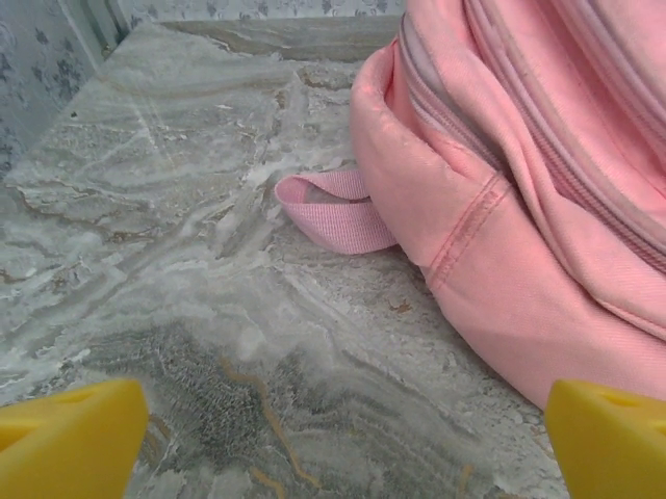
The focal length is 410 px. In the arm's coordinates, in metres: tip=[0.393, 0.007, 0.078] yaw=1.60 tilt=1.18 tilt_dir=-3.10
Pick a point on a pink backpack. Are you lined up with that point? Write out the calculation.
Pink backpack: at (520, 208)
Spot straight below the gripper: (342, 466)
Offset right in the image ~ 0.060 m
Offset up in the image ~ 0.064 m
Image right, in the arm's axes = (cos(yaw), sin(yaw)) = (cos(1.60), sin(1.60)) = (-0.029, 1.000)
Image up, in the arm's axes = (-sin(yaw), cos(yaw)) = (-1.000, -0.029)
Move = offset right * image right + offset up * image up = 0.060 * (-0.029, 1.000) + 0.064 * (-1.000, -0.029) = (-0.066, 0.058) m
New position = tip + move = (0.393, 0.007) + (-0.066, 0.058) = (0.327, 0.065) m
Distance to move = sqrt((-0.066)**2 + 0.058**2) = 0.088 m
Lined up (within 0.02 m)? 0.088 >= 0.02, so no
